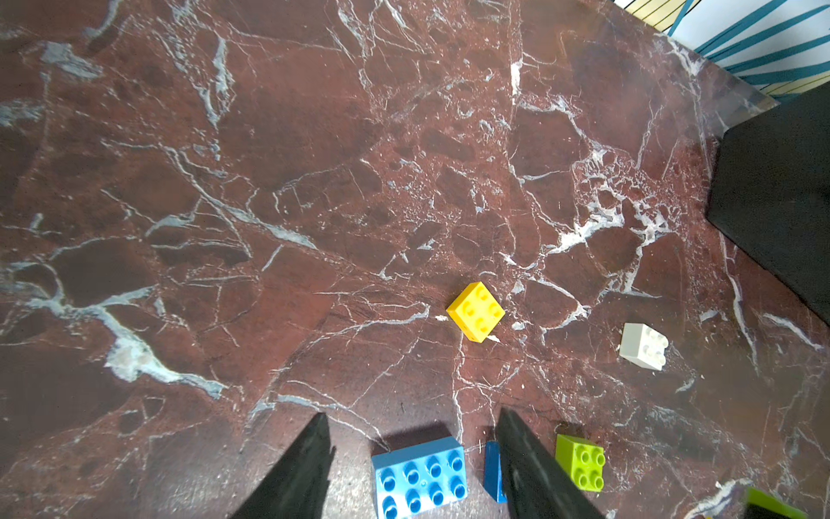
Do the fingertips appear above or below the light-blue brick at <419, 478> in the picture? above
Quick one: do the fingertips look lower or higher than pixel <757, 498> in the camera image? higher
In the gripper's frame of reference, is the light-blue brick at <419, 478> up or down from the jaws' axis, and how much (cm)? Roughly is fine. 12 down
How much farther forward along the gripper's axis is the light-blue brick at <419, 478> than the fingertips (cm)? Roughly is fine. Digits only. 5
